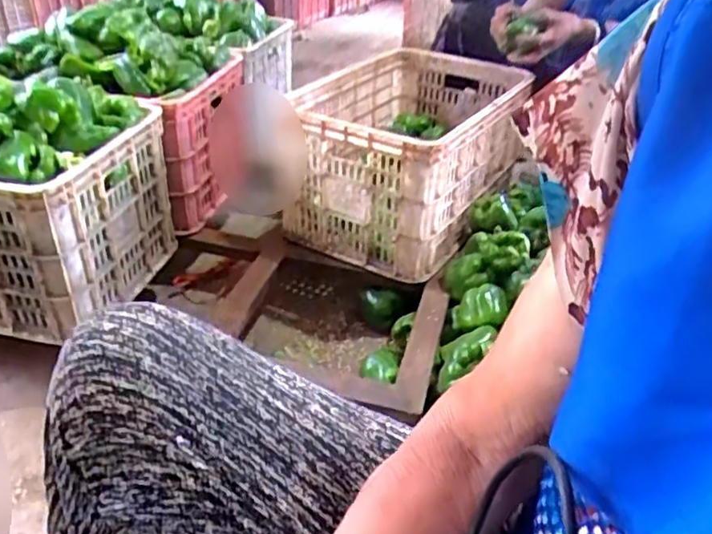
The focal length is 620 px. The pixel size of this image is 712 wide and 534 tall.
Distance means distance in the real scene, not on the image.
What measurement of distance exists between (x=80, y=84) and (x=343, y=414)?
34.42 inches

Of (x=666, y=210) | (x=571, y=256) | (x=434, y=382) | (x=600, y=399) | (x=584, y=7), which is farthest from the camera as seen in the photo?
(x=584, y=7)

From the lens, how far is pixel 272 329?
123.1 cm

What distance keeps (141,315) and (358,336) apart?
0.831 m

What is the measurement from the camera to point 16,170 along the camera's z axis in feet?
2.695

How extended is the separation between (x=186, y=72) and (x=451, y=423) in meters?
1.052

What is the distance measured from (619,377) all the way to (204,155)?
1144 mm

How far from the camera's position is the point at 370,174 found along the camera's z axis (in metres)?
1.112

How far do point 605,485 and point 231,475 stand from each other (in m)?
0.215

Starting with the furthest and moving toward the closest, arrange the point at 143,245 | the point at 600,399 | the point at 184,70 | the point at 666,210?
the point at 184,70, the point at 143,245, the point at 600,399, the point at 666,210

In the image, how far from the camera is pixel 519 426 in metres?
0.321

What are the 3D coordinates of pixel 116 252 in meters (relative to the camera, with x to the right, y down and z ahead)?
(-0.392, -0.023, 1.018)

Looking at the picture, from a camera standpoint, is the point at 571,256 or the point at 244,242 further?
the point at 244,242

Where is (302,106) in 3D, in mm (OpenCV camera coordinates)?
(-108, -326, 1259)

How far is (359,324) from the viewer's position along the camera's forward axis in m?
1.243

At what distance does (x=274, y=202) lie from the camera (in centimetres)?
159.7

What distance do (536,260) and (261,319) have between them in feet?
1.752

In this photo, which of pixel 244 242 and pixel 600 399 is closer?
pixel 600 399

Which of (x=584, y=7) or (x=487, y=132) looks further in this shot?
(x=584, y=7)

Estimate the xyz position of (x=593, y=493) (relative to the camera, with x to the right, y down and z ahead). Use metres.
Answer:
(0.092, 0.088, 0.242)

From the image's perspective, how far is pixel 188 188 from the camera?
1.219 meters

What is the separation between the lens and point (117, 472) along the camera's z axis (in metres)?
0.378

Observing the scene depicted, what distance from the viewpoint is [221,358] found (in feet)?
1.289
